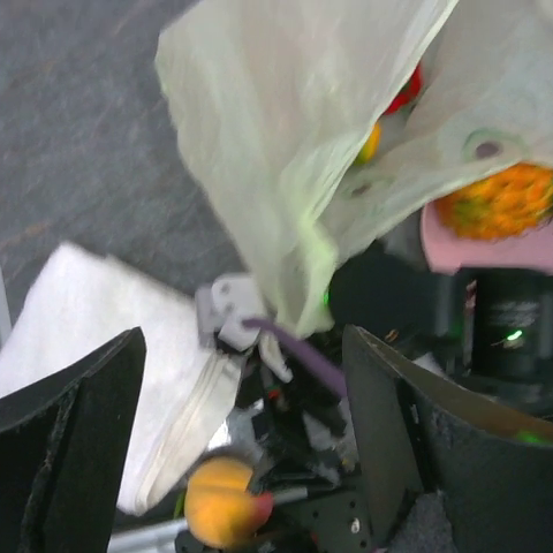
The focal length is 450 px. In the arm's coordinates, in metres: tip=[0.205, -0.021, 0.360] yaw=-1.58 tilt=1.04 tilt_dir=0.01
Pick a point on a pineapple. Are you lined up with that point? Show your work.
Pineapple: at (506, 204)
Spot straight below the gripper: (252, 342)
Gap right in the image ≈ 0.241 m
Gap up in the image ≈ 0.130 m
Image right, in the arm's axes = (cos(yaw), sin(yaw)) = (cos(-1.58), sin(-1.58)) = (-0.009, -1.000)
Image up, in the arm's axes = (-sin(yaw), cos(yaw)) = (1.000, -0.009)
Move = gap right × image right + gap up × image up = 0.241 × (-0.009, -1.000) + 0.130 × (1.000, -0.009) = (0.128, -0.242) m
New position = tip + move = (0.205, -0.021) + (0.128, -0.242) = (0.333, -0.263) m
Length of the move = √(0.128² + (-0.242)²) = 0.274 m
Lined up (within 0.02 m)? 0.274 ≥ 0.02, so no
